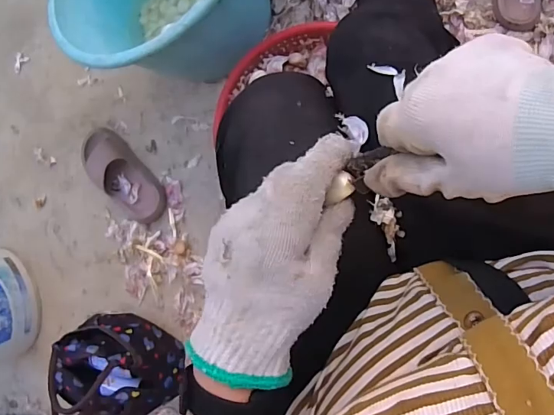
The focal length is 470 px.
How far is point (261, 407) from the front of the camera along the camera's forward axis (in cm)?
28.1

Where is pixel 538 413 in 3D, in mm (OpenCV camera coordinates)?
(106, 82, 157)

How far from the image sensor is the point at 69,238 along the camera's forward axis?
3.113 ft

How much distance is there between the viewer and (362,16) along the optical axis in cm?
40.1

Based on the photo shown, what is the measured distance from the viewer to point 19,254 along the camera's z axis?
991mm

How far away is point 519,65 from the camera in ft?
0.64

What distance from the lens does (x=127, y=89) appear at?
0.91 metres

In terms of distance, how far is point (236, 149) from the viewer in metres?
0.43

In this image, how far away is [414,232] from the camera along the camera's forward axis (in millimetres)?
393

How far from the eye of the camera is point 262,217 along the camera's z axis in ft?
0.84

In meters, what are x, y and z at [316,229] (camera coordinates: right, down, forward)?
(0.023, 0.013, 0.268)

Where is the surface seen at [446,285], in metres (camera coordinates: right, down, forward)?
(0.120, 0.054, 0.314)
